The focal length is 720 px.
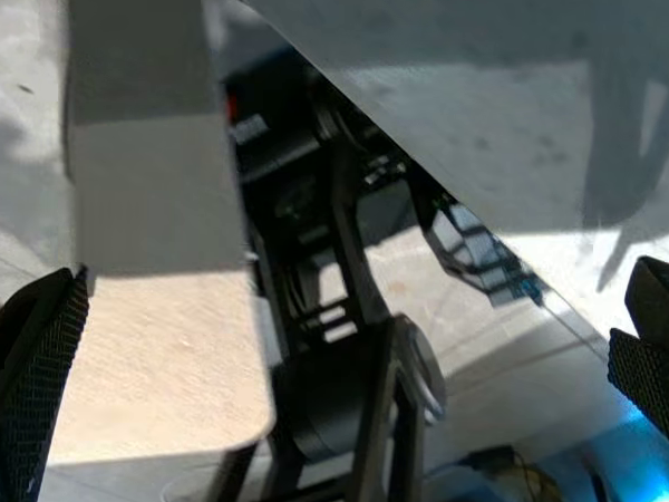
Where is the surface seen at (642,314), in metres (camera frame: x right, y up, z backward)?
(0.048, -0.010, -0.115)

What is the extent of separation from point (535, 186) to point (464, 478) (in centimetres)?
187.5

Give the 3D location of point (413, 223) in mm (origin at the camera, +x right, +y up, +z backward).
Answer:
(119, 40, -1126)

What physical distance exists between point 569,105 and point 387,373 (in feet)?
1.818

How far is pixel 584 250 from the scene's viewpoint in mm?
144

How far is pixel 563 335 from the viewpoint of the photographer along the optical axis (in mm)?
1547

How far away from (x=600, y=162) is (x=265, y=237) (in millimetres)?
779

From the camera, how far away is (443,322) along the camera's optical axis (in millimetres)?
1469

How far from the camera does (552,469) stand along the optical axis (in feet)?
6.341

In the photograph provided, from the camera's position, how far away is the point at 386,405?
2.001 ft

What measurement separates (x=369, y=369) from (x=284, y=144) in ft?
1.054

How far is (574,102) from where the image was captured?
0.418 feet

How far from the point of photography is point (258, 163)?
908 mm

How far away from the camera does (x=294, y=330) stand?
2.702 feet

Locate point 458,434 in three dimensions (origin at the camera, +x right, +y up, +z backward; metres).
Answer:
(0.308, -0.458, -1.784)

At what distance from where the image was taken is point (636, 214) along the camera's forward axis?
139 millimetres
